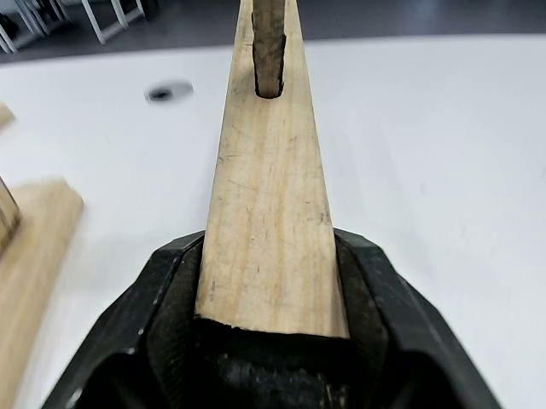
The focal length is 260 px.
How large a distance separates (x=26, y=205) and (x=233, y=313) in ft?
0.606

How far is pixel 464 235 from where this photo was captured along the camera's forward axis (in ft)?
0.496

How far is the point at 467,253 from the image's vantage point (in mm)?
144

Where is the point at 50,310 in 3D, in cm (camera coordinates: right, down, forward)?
(-12.0, 4.9, 14.1)

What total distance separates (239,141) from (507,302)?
149 mm

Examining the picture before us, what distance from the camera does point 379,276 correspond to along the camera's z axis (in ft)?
0.208

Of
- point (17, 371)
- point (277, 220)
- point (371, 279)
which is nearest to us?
point (371, 279)

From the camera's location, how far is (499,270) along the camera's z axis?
137 millimetres

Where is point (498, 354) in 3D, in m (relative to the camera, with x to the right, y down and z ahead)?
(0.100, 0.059, 0.113)

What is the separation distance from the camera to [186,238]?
0.286ft

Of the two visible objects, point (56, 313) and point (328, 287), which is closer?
point (328, 287)

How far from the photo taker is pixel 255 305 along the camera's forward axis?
0.070m

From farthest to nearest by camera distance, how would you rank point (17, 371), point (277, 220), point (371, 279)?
point (17, 371), point (277, 220), point (371, 279)

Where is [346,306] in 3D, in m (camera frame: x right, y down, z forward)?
(0.021, 0.024, 0.071)

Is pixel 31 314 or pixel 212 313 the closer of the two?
pixel 212 313

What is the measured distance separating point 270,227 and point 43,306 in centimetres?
14.4

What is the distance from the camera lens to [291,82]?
4.80 inches

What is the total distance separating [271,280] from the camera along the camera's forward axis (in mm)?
74

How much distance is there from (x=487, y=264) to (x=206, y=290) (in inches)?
5.91

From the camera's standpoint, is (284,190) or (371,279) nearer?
(371,279)

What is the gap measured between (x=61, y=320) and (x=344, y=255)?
0.500 ft

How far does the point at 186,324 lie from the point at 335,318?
1.58 inches

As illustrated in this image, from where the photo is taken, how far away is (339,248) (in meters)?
0.080
